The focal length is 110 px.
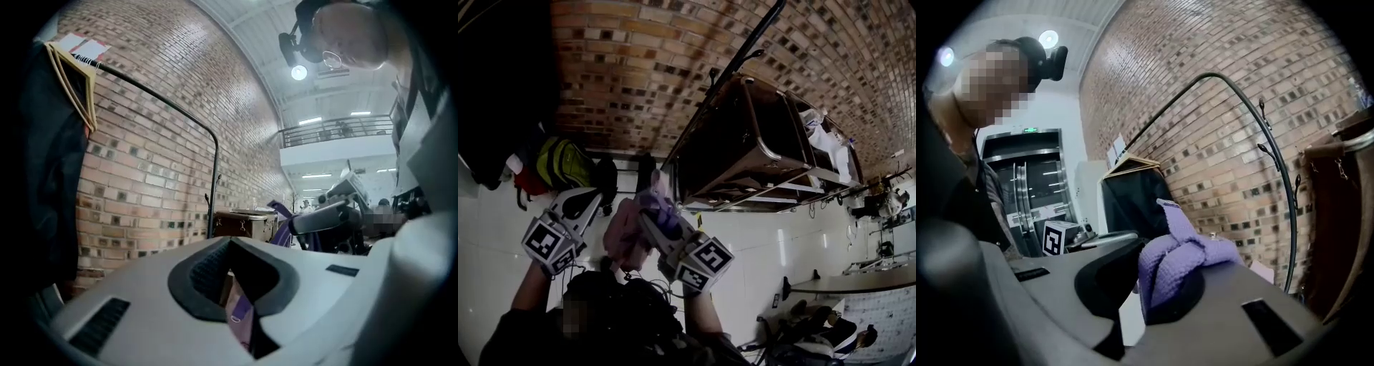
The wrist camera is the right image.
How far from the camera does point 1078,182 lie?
1468 millimetres

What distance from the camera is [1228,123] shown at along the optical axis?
47.4cm

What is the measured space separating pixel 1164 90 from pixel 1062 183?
238.5 cm

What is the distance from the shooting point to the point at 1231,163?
50.7 cm

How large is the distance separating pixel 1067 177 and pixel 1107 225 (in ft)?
6.31

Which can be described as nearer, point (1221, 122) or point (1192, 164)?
point (1221, 122)

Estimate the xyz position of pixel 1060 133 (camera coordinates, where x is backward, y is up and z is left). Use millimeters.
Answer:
(-2047, 1181, 1986)

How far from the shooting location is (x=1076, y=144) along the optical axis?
7.386 ft

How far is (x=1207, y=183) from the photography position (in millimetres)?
631

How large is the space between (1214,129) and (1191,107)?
0.22 metres

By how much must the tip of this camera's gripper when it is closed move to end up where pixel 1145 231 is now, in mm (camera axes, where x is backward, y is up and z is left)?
(-594, -280, -4)

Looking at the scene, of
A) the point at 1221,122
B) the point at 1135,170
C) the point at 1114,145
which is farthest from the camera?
the point at 1114,145

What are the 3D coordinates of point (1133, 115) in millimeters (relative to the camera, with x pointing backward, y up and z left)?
(-1003, 698, 122)

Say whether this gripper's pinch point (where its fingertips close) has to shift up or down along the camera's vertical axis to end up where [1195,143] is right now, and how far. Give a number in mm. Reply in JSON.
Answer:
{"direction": "up", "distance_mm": 312}

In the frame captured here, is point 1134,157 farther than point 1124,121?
No

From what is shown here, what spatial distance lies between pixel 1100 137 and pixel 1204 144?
1.61 metres

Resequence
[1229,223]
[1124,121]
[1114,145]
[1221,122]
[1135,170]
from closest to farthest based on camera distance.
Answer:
[1221,122] < [1229,223] < [1135,170] < [1124,121] < [1114,145]

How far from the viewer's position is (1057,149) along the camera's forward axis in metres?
1.96

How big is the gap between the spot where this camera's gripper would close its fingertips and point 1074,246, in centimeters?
14.9

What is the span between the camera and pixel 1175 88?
2.082 feet

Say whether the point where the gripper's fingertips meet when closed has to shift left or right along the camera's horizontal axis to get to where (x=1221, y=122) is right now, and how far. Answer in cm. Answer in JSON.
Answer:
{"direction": "right", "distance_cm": 44.5}

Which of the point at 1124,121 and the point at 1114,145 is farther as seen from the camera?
the point at 1114,145

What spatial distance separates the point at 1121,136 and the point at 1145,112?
422mm

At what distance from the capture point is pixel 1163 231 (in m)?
0.72

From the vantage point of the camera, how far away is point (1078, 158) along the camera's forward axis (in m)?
2.21

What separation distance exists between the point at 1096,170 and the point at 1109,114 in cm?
80.7

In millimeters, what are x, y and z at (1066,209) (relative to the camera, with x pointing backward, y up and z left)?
(-1876, -538, 1581)
